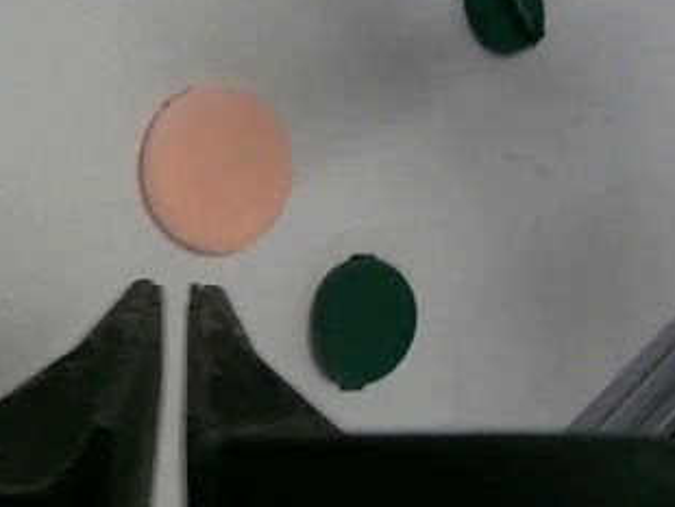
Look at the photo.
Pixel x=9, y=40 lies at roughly 248 mm from the camera.
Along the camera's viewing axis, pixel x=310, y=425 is 85 mm out.
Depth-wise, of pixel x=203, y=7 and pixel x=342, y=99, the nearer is pixel x=203, y=7.
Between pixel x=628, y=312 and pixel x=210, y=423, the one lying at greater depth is pixel x=628, y=312.
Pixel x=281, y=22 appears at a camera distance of 321 mm.
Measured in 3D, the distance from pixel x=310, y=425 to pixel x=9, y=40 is 206 mm.
